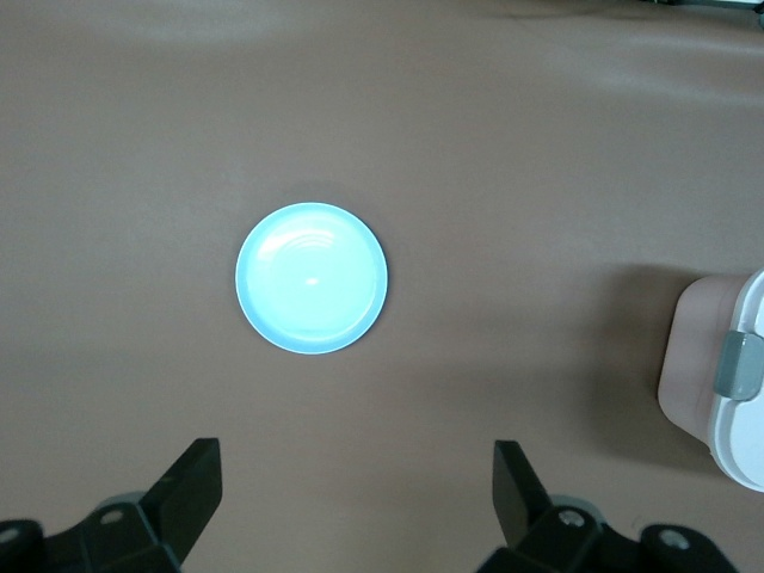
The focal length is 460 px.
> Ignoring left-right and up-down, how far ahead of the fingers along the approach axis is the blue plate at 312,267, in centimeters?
42.0
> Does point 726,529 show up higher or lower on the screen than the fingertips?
lower
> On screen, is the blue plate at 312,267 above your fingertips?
yes
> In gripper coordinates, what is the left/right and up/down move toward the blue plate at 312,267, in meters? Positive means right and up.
(-0.082, 0.055)
